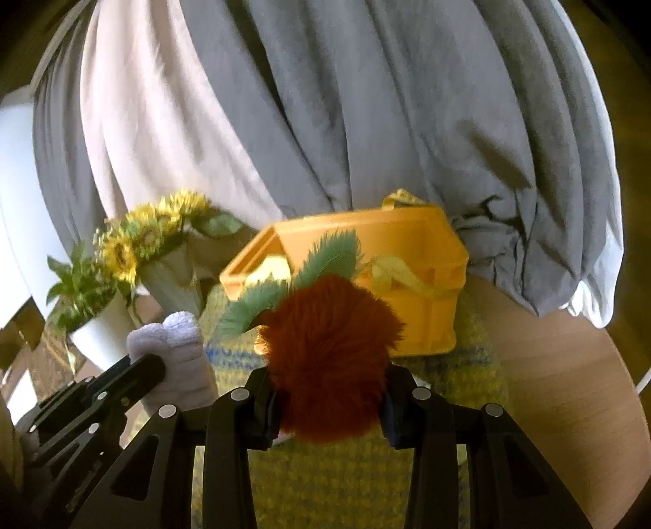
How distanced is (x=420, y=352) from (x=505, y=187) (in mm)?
321

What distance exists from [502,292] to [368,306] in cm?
40.4

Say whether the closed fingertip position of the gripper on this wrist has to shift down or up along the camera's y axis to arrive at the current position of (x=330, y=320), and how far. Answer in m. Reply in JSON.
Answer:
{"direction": "up", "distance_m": 0.021}

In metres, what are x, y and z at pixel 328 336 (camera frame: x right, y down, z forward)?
(0.000, 0.021, 0.090)

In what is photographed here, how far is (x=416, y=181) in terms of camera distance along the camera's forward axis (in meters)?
0.396

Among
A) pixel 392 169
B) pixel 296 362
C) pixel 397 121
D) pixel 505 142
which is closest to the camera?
pixel 296 362

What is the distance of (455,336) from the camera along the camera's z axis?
1.036 ft

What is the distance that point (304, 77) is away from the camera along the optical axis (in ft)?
1.034

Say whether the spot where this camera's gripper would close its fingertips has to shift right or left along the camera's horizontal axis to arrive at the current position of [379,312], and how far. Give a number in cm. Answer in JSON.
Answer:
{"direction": "right", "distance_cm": 1.9}

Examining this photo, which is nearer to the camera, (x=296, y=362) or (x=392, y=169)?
(x=296, y=362)

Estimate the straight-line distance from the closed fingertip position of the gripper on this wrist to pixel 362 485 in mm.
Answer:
173

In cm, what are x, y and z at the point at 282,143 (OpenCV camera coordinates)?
(-8.0, -23.6, 38.3)

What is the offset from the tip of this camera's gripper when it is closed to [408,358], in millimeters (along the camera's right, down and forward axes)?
(103, 67, 177)

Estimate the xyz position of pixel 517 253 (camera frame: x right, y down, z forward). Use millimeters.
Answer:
(347, -48, 365)

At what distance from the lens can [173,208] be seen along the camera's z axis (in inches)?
15.56

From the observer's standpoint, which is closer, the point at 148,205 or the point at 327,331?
the point at 327,331

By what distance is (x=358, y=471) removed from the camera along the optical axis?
194mm

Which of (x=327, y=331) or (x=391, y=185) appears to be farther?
(x=391, y=185)

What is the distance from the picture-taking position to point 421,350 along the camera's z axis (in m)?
0.297

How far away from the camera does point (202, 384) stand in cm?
15.2

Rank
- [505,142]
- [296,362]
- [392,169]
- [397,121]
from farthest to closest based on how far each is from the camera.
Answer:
[392,169]
[397,121]
[505,142]
[296,362]

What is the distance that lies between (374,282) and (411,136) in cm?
28.1

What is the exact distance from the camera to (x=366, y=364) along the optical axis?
87 mm

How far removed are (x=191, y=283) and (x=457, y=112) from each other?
56.3 cm

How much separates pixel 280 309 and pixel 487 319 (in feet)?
1.172

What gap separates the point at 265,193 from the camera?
544mm

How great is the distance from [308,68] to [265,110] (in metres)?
0.107
